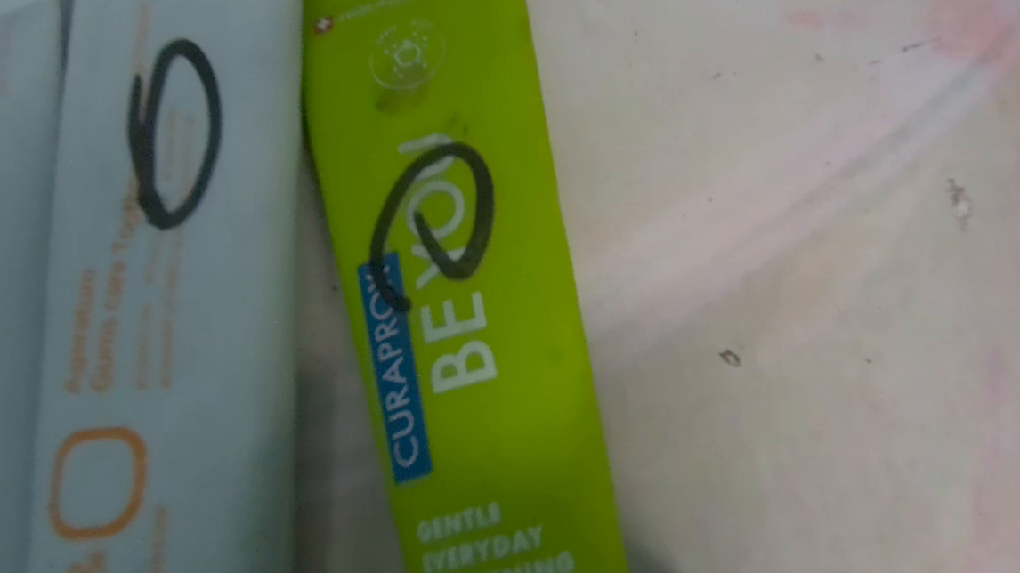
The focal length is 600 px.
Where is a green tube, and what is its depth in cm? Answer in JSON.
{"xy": [427, 132], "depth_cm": 9.8}
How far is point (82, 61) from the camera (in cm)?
10.6
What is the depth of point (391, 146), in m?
0.098
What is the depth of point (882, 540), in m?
0.096
